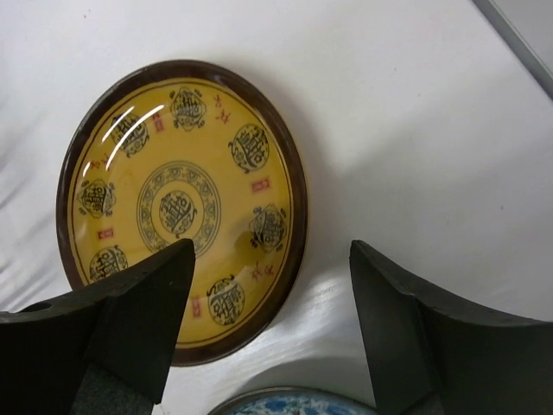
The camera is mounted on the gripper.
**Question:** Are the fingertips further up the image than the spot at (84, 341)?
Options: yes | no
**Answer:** yes

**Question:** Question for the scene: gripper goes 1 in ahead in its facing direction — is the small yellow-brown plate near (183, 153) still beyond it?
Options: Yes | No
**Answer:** Yes

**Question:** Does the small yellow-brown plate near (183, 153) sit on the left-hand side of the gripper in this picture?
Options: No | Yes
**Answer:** Yes

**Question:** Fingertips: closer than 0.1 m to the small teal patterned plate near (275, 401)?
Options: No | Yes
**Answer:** Yes

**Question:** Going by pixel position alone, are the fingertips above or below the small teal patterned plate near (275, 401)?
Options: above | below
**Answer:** above

